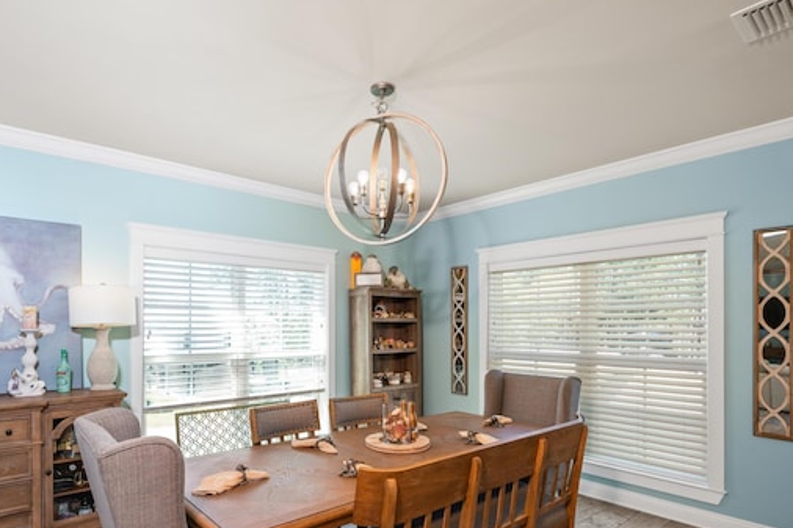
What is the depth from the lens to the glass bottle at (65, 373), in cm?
307.0
